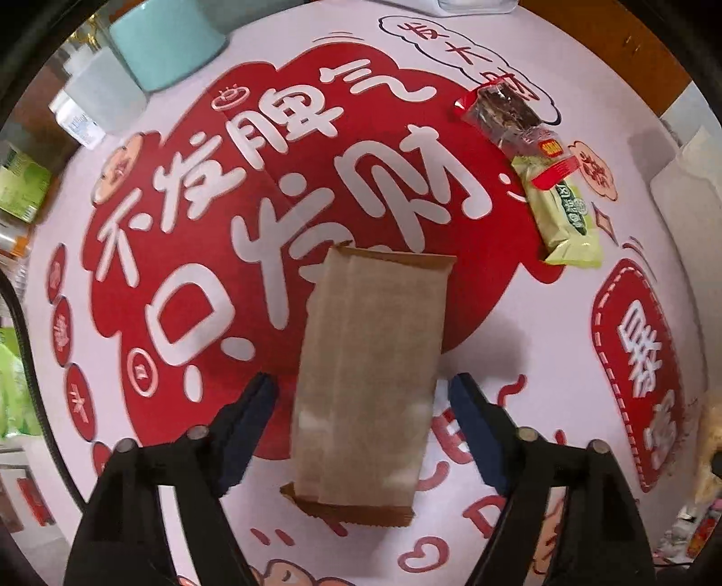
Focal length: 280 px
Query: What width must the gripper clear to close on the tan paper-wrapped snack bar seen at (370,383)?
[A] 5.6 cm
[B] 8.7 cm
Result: [A] 5.6 cm
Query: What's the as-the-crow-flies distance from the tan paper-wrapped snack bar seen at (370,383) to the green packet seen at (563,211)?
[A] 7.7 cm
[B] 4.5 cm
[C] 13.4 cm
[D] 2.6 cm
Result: [C] 13.4 cm
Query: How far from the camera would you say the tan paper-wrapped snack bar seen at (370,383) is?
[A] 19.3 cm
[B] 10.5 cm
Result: [B] 10.5 cm
